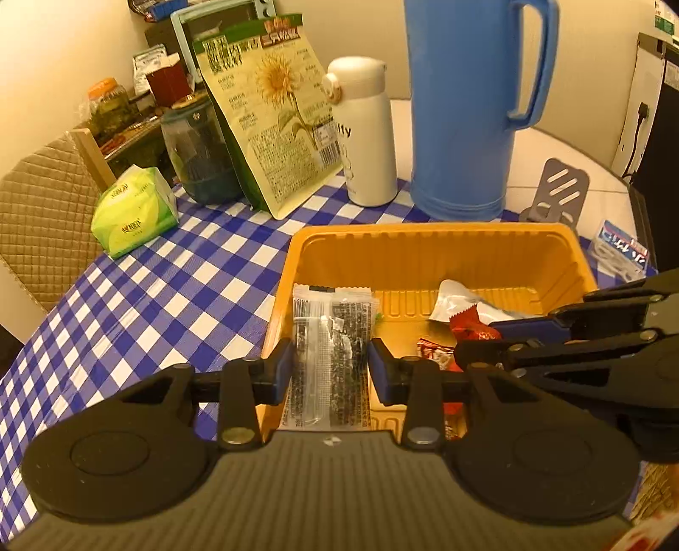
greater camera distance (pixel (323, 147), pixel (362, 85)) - Pixel (323, 147).
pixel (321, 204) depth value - 42.8 centimeters.
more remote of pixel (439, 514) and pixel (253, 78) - Pixel (253, 78).
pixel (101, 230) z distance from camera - 39.4 centimeters.
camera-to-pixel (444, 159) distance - 31.9 centimeters.
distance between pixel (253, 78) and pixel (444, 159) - 26.0 centimeters.
